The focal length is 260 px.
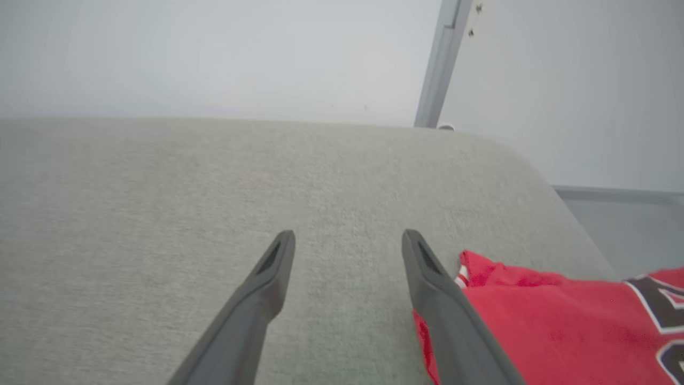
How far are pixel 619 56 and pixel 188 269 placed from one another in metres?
0.833

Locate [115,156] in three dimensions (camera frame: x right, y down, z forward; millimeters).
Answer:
(-240, -37, 275)

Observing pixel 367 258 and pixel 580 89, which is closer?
pixel 367 258

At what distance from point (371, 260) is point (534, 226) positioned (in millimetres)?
172

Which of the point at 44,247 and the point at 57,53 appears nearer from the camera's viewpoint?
the point at 44,247

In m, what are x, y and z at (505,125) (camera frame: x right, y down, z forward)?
(0.389, -0.155, 0.620)

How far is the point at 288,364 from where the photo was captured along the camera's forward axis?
0.490 feet

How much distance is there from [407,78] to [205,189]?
1.387 feet

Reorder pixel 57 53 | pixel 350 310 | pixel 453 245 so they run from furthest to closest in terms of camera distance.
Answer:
1. pixel 57 53
2. pixel 453 245
3. pixel 350 310

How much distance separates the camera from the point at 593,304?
155 mm

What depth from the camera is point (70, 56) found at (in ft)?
1.471

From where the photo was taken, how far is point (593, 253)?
230mm

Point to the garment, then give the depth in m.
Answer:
(539,321), 0.150 m

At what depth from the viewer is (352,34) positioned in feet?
1.473

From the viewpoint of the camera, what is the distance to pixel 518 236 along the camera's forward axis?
0.239 meters

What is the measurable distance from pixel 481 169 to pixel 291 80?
1.209 feet

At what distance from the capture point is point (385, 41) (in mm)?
459

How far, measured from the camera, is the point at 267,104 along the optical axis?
1.738 ft

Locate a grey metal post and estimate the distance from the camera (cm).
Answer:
[443,64], 50.3 cm
